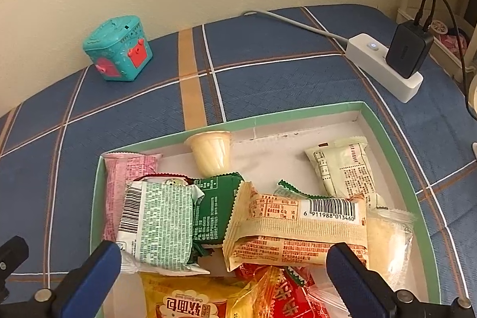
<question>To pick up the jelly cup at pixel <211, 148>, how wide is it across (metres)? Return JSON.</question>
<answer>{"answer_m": 0.035}</answer>
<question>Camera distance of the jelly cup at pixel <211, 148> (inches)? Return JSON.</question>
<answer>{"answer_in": 8.6}</answer>
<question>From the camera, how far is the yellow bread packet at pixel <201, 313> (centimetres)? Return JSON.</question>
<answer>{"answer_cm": 13.5}</answer>
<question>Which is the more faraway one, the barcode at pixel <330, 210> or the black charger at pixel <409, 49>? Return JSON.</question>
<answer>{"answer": "black charger"}</answer>
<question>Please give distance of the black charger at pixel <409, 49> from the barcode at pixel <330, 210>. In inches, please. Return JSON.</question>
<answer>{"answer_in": 9.1}</answer>
